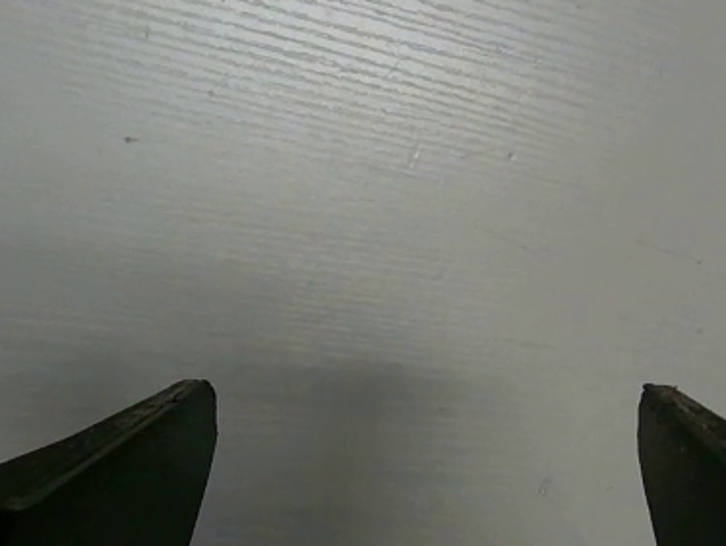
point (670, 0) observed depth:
23.9 cm
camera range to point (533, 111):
23.7 cm
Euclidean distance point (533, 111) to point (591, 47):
2.8 cm
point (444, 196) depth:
23.7 cm
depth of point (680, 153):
24.6 cm
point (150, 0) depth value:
21.7 cm
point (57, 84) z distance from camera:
21.7 cm
